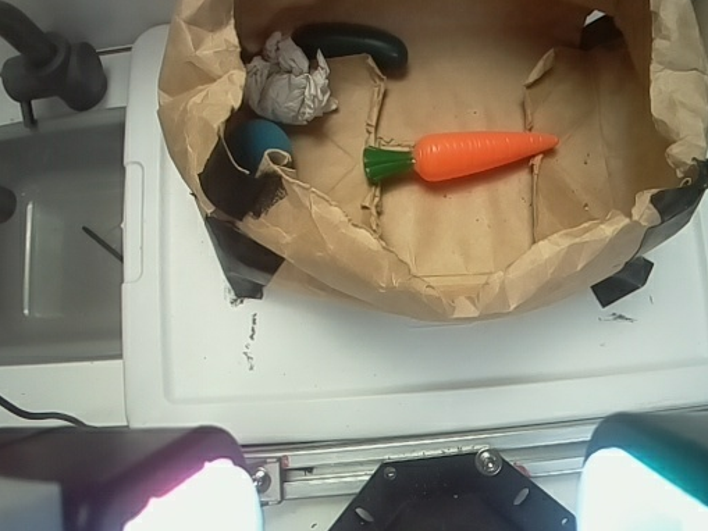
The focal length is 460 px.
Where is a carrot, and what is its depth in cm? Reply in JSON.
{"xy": [473, 154], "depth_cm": 28.7}
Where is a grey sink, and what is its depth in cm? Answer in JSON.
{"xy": [45, 232], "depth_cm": 31.8}
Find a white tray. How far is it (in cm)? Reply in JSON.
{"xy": [433, 359], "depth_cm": 29.6}
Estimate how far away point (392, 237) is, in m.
0.301
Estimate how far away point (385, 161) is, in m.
0.286
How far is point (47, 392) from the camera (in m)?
0.304
